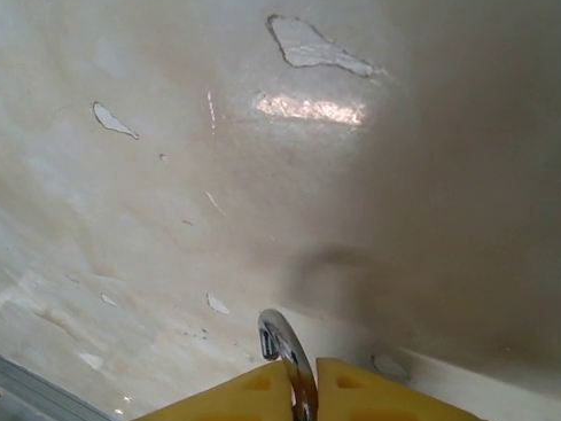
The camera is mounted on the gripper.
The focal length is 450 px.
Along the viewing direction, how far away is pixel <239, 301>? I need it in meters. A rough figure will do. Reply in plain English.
The z-distance from the camera to pixel <239, 301> is 0.12 m.
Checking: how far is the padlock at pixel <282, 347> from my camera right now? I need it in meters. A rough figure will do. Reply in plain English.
The z-distance from the camera to the padlock at pixel <282, 347> is 0.09 m.
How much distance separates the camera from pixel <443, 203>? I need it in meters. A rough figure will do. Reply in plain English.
The depth at pixel <443, 203> is 0.07 m.
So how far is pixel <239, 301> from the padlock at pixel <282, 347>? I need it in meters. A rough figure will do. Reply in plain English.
As the crow flies, pixel <239, 301> to the padlock at pixel <282, 347> is 0.03 m.
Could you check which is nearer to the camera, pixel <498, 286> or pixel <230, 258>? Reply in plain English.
Between pixel <498, 286> and pixel <230, 258>, the one closer to the camera is pixel <498, 286>.
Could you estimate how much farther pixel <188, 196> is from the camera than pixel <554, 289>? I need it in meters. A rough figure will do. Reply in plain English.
The depth gap between pixel <554, 289> and the farther pixel <188, 196> is 0.03 m.
